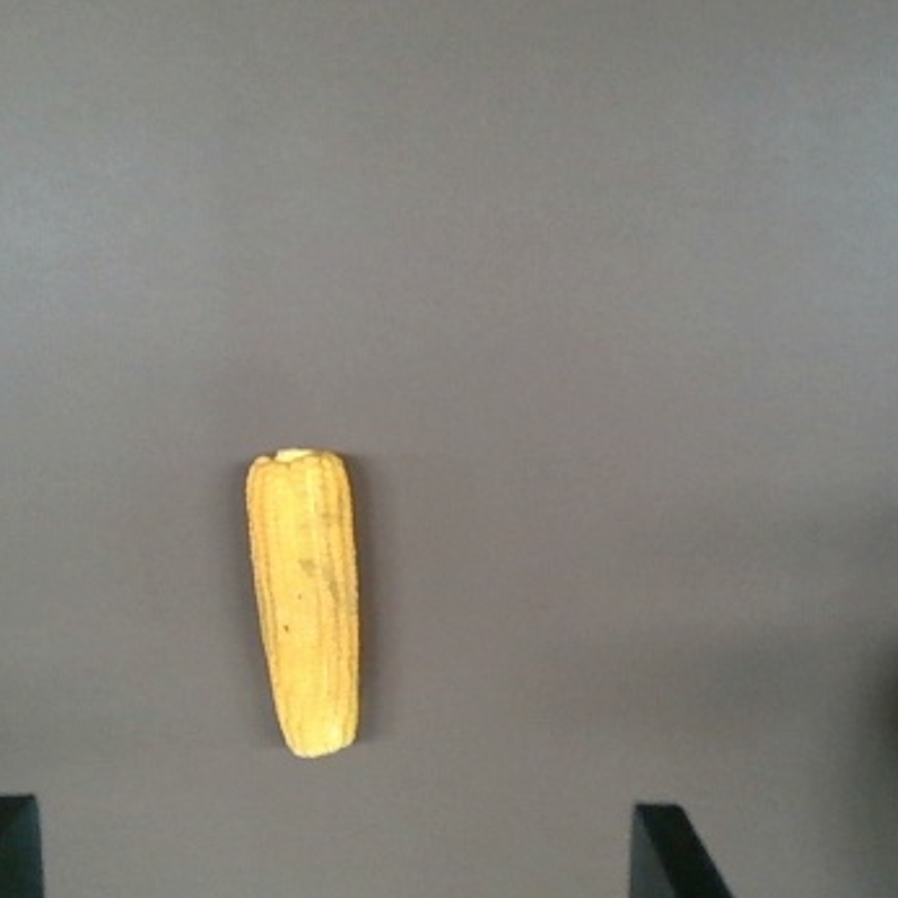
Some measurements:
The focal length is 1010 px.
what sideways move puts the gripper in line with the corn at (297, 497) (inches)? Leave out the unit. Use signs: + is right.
-1.6

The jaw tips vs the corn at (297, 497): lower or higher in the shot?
lower

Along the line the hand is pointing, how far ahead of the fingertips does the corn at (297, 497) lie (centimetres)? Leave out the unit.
31.9

